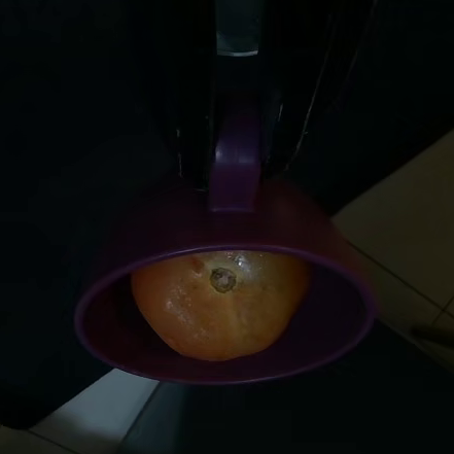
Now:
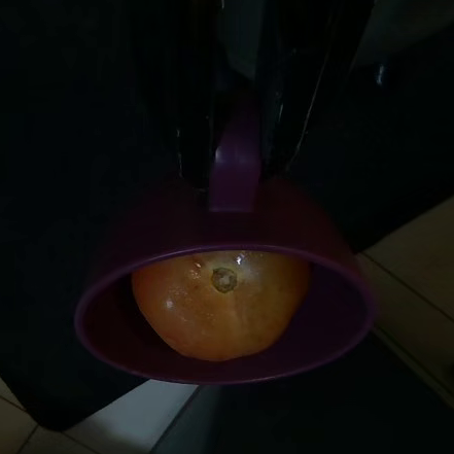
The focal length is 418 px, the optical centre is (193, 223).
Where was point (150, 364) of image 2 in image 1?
on the gripper
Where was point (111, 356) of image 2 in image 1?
on the gripper
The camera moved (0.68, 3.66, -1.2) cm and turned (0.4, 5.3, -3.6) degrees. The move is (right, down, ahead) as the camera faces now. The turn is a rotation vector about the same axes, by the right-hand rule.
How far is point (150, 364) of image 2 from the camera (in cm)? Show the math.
Match in image 1: it moves with the camera, so can't triangulate
Depth by eye ≈ 15.1 cm
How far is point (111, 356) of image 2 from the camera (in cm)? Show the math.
Match in image 1: it moves with the camera, so can't triangulate
Depth by eye ≈ 14.1 cm
